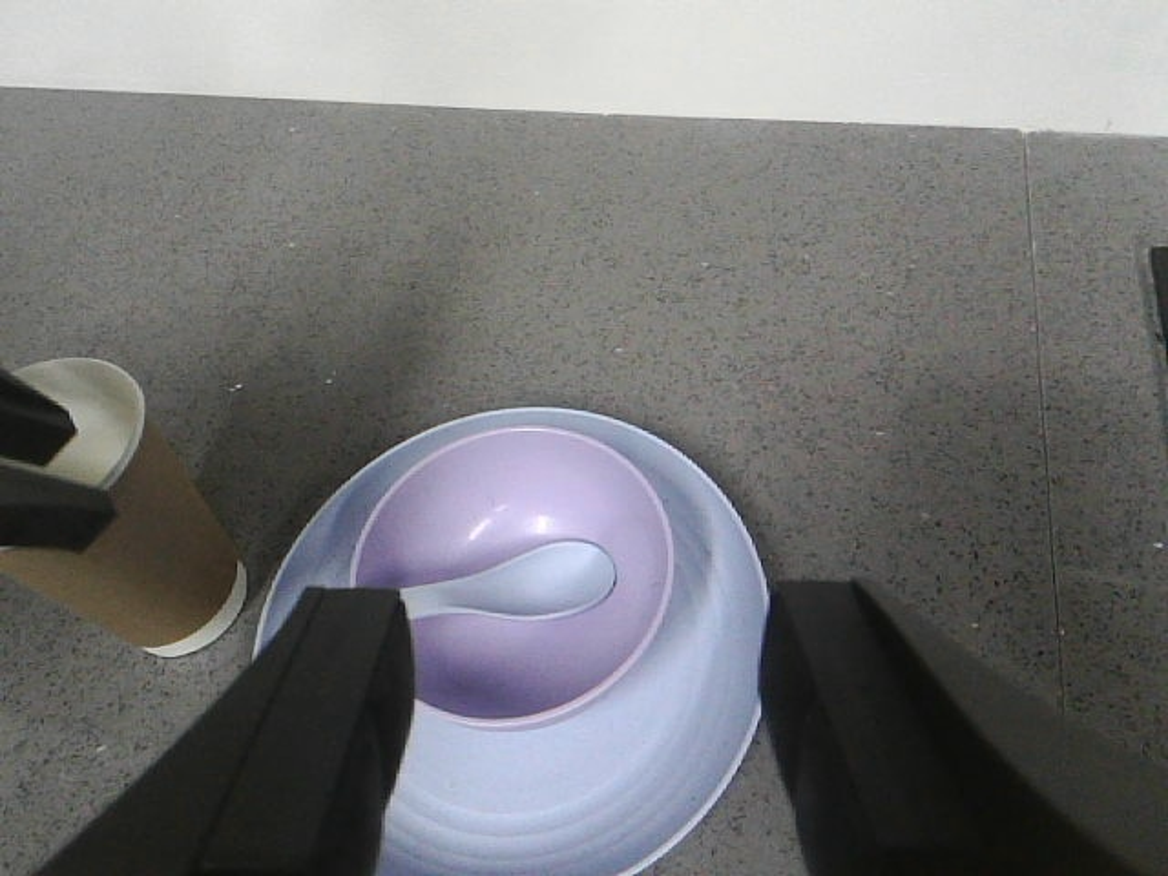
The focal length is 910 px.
What size is the pale spoon along its longest edge?
=> Roughly 8.7 cm
In three-dimensional space, how far apart are the lavender bowl and the grey speckled counter?
=> Roughly 20.1 cm
How wide does the pale spoon measure?
=> Roughly 2.6 cm
I want the one farther from the camera, the lavender bowl or the grey speckled counter.
=> The grey speckled counter
How far away does the pale spoon sit from the point where this was shot?
=> Roughly 41.5 cm
